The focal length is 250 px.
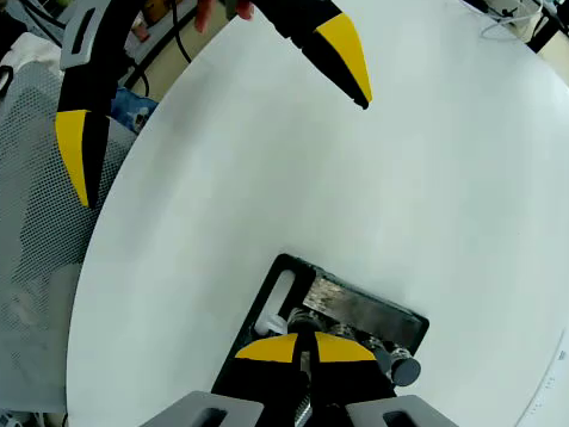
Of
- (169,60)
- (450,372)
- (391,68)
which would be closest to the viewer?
(450,372)

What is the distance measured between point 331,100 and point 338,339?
0.648ft

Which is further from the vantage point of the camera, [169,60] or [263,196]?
[169,60]

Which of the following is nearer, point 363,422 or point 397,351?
point 363,422

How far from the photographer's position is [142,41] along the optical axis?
3.249 ft

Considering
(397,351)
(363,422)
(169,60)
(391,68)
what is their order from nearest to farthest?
(363,422)
(397,351)
(391,68)
(169,60)

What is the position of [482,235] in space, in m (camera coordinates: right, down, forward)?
(0.185, 0.021, 0.184)

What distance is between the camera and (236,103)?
22.0cm

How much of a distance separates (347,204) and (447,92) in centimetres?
17.8

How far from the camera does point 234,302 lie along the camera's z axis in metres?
0.19

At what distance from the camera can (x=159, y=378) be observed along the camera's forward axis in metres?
0.18

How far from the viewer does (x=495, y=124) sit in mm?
200

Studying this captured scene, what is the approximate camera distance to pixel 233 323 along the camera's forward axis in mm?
189

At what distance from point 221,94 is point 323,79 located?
0.10 m

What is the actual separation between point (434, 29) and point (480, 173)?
0.701 ft

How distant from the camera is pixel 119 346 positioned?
0.626 feet

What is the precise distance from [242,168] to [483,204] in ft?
0.75

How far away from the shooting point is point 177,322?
7.55 inches

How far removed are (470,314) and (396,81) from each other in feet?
0.79

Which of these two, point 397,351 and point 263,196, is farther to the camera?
point 263,196

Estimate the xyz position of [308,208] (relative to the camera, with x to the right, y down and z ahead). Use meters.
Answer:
(0.019, -0.004, 0.199)

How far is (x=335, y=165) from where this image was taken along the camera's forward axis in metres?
0.20

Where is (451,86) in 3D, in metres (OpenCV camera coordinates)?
(0.184, -0.143, 0.211)
